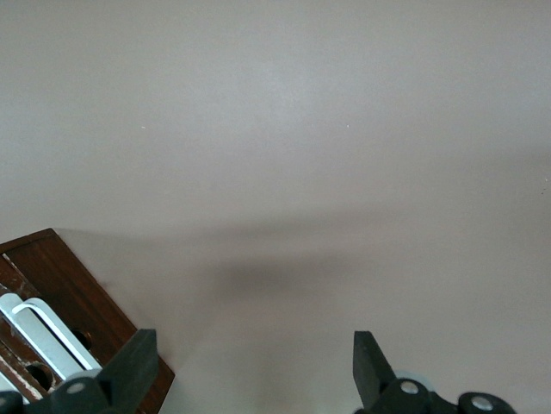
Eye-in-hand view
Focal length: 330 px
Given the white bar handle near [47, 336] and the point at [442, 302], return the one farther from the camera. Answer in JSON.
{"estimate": "point at [442, 302]"}
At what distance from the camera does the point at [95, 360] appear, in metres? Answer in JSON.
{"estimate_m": 0.47}
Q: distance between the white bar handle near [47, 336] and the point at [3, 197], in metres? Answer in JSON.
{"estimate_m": 0.28}
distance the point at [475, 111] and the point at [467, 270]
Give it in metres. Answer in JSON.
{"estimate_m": 0.27}
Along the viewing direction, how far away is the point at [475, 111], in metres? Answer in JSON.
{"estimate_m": 0.53}
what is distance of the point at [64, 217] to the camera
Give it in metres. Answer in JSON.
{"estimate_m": 0.57}
